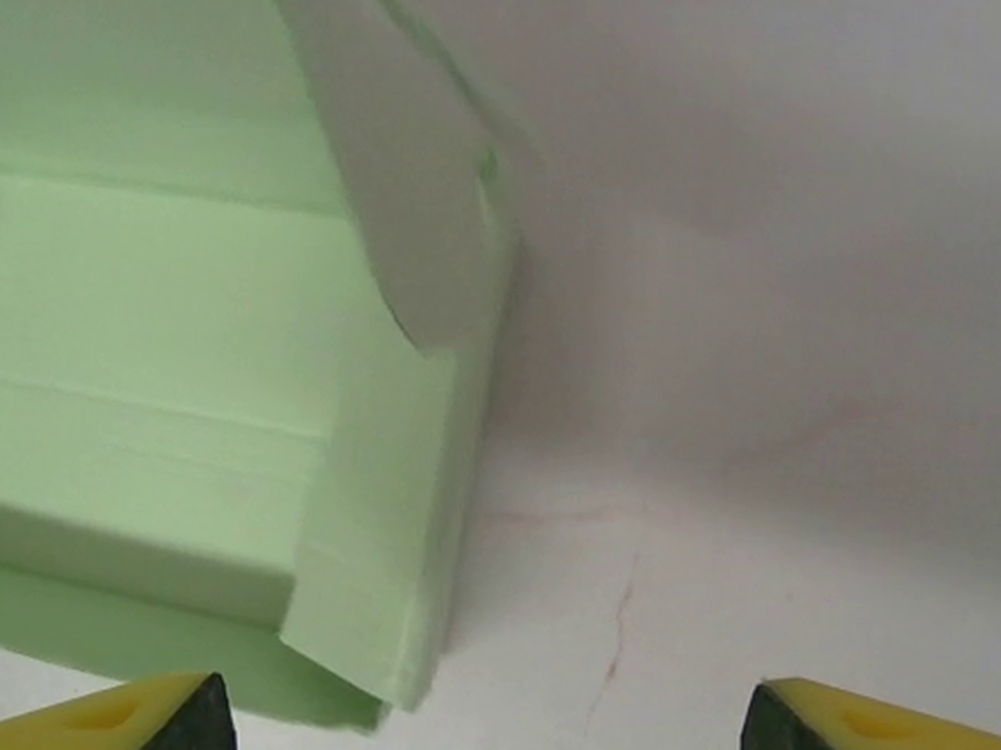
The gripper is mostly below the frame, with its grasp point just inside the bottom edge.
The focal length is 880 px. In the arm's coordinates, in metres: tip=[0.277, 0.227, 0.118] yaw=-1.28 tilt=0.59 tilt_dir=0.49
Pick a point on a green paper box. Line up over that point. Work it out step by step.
Green paper box: pixel (137, 258)
Where the gripper would land: (546, 603)
Error right in the image ≈ -0.100 m
Error up in the image ≈ 0.082 m
Image right, in the arm's axes = (cos(yaw), sin(yaw)) = (cos(-1.28), sin(-1.28)) = (0.287, -0.958)
Image up, in the arm's axes = (-sin(yaw), cos(yaw)) = (0.958, 0.287)
Move = error right × image right + error up × image up = -0.100 × (0.287, -0.958) + 0.082 × (0.958, 0.287) = (0.050, 0.119) m
New position = tip + move = (0.277, 0.227) + (0.050, 0.119) = (0.327, 0.346) m
Length of the move = √(0.050² + 0.119²) = 0.129 m
Already lined up (within 0.02 m)? 0.129 ≥ 0.02, so no
